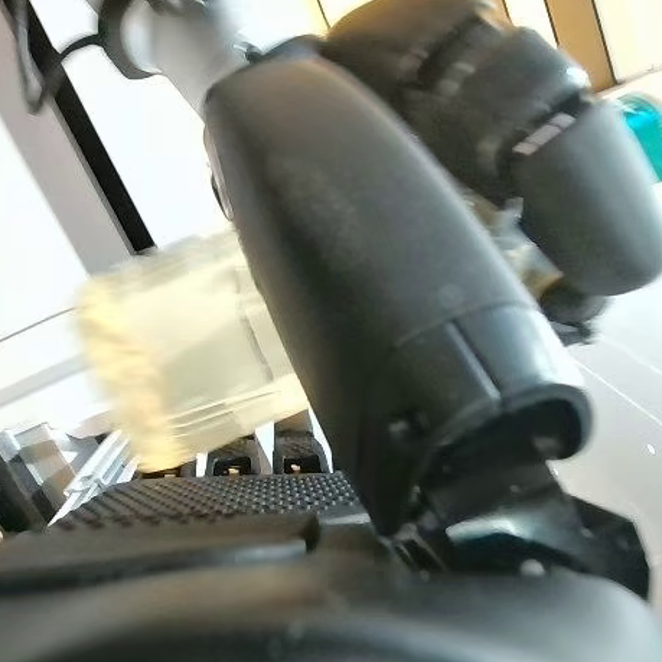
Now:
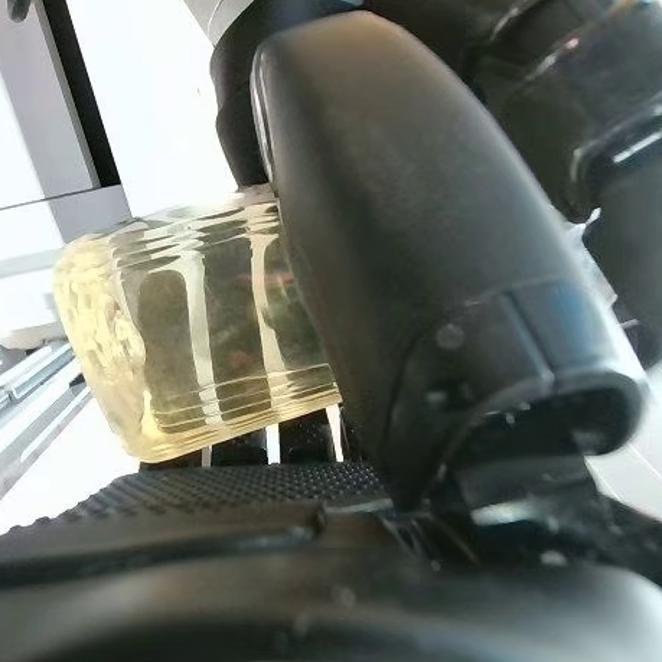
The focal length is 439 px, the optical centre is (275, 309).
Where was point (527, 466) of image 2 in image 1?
on the gripper
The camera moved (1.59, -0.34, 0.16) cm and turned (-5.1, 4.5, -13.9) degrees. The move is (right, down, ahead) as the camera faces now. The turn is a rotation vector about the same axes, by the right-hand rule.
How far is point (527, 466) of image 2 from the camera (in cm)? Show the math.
Match in image 1: it moves with the camera, so can't triangulate
Depth ≈ 4.9 cm
